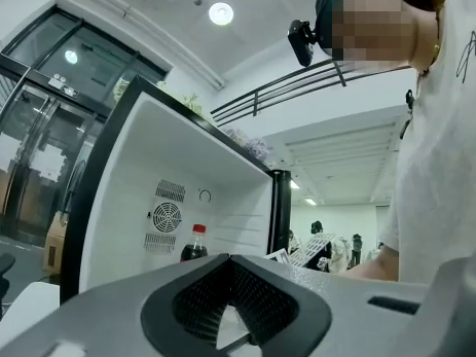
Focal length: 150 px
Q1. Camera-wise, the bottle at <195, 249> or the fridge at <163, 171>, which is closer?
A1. the bottle

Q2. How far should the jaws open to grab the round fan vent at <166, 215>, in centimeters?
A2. 7.6 centimeters

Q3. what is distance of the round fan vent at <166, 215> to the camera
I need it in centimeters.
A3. 39.2 centimeters

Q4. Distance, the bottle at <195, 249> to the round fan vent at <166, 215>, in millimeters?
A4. 132 millimeters

